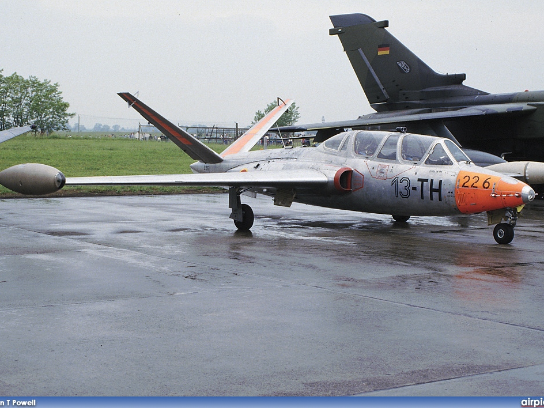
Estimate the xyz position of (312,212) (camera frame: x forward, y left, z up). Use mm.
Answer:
(16647, -1057, -232)

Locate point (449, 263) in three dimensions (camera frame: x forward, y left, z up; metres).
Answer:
(8.84, -2.45, -0.82)

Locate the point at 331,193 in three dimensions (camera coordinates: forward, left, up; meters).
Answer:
(12.42, -1.16, 0.21)

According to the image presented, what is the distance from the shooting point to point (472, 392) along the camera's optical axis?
12.6 ft

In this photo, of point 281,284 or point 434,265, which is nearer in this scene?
point 281,284

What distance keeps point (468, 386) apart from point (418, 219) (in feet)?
37.7

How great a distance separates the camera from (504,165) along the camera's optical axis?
47.4 ft

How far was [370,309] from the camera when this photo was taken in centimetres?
602

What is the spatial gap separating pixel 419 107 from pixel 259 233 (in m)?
12.2

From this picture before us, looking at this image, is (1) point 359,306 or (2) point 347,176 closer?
(1) point 359,306

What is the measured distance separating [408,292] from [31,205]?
44.3ft

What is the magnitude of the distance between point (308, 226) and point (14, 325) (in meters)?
8.64

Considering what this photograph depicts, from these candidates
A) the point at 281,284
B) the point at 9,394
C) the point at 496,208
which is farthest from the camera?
the point at 496,208

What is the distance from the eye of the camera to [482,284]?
728cm

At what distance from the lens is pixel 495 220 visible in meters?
10.9

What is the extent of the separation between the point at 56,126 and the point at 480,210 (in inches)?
2902

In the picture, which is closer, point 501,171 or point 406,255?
point 406,255

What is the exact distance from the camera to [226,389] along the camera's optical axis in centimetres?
388

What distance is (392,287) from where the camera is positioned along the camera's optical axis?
23.2 ft

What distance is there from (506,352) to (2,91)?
247ft

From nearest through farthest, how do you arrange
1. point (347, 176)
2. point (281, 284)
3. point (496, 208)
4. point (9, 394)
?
point (9, 394) → point (281, 284) → point (496, 208) → point (347, 176)

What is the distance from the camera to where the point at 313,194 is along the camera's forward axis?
41.8ft

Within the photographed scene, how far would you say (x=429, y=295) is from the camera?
6.67 metres
